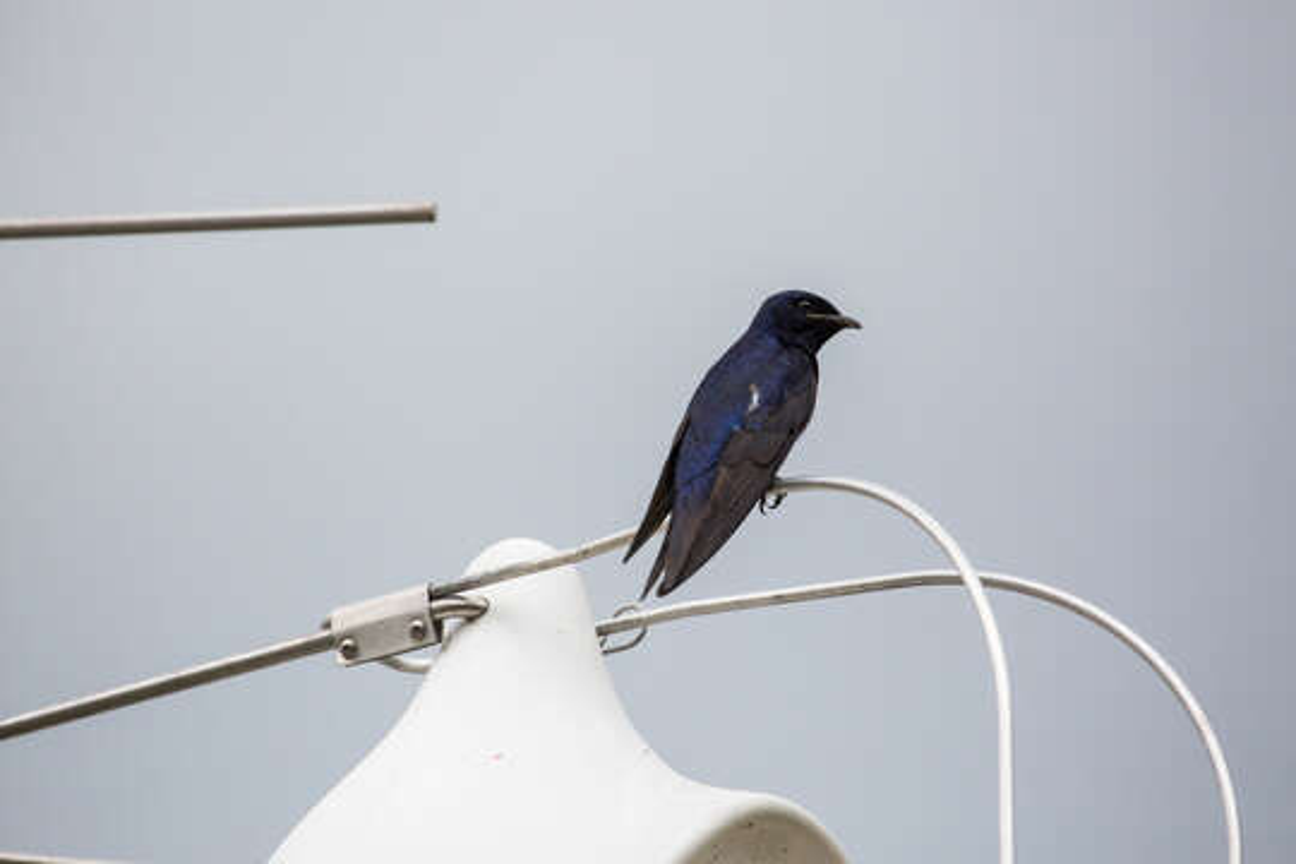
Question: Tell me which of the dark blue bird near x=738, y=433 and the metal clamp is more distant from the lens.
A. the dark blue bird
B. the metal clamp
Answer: A

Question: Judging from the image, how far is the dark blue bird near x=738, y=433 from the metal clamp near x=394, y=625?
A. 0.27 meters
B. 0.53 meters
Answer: A

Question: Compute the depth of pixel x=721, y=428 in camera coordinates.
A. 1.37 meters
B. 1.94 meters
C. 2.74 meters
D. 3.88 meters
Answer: A

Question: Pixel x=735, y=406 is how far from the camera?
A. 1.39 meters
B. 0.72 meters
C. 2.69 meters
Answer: A

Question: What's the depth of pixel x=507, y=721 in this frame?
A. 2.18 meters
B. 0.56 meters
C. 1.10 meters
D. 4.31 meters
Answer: C

